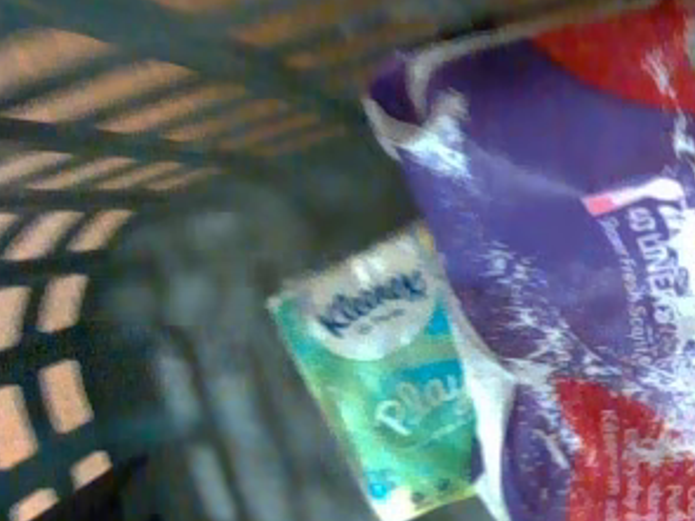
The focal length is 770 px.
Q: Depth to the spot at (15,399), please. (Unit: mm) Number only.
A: 219
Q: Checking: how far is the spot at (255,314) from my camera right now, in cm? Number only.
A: 25
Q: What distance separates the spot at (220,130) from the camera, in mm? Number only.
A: 167
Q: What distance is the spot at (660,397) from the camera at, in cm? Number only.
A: 14
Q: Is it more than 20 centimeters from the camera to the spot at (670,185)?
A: no
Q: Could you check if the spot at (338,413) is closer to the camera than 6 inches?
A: no
